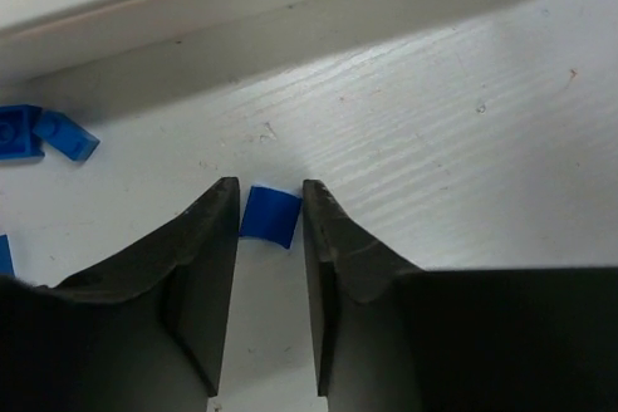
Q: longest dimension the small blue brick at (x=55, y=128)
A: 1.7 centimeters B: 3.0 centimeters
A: A
